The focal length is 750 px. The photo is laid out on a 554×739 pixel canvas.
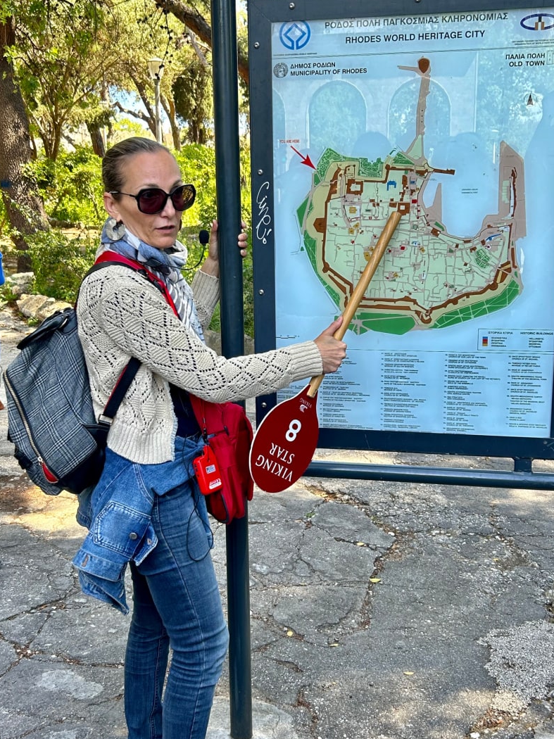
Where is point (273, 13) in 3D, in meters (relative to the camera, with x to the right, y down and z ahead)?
(-0.01, -0.99, 2.07)

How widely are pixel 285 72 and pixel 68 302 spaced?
832 cm

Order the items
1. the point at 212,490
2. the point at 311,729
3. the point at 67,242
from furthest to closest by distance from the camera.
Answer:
the point at 67,242, the point at 311,729, the point at 212,490

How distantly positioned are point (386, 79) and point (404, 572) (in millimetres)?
2296

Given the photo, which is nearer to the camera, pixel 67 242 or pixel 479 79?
pixel 479 79

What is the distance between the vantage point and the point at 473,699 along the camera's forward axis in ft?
8.58

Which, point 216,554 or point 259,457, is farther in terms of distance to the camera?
point 216,554

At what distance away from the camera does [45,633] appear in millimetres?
3041

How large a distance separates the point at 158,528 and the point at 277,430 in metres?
0.42

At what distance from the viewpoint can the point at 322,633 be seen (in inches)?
120

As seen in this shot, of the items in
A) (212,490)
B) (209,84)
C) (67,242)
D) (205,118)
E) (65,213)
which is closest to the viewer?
(212,490)

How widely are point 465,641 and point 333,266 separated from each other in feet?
5.58

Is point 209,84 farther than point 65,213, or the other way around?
point 209,84

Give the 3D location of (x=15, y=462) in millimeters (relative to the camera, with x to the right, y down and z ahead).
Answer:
(-1728, 617, 4943)

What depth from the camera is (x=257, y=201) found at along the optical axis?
7.22 feet

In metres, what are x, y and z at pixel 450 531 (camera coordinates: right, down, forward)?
(0.92, 0.85, 3.93)

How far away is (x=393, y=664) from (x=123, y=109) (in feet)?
121

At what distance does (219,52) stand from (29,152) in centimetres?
1112

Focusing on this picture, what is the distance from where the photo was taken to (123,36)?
790 inches

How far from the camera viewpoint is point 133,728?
229 cm

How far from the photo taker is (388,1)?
199 cm

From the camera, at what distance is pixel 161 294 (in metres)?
1.86

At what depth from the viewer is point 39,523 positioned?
13.3ft
